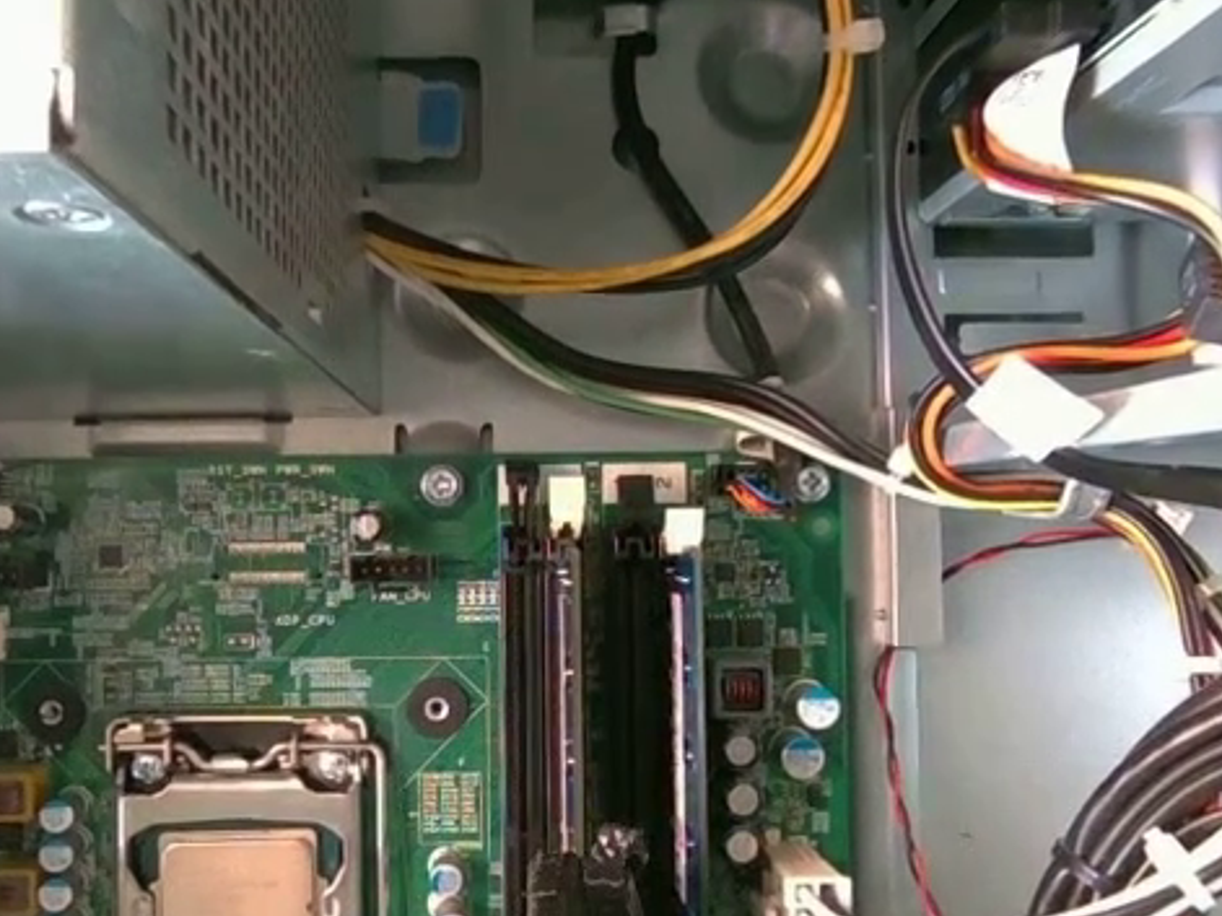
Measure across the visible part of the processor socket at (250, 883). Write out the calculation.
Physical size ≈ 5.0 cm
Opposite edges: (118, 889), (388, 877)
Size in the image = √((388 − 118)² + (889 − 877)²) = 270 px
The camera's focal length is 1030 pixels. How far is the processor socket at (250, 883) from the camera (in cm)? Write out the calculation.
Depth = focal length × physical size ÷ size in the image = 1030 × 5.0 ÷ 270 = 19.1 cm
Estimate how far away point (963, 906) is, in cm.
21.3
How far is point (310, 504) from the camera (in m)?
0.202
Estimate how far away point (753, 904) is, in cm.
18.8
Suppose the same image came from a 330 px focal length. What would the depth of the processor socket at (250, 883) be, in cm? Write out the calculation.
Depth = focal length × physical size ÷ size in the image = 330 × 5.0 ÷ 270 = 6.1 cm
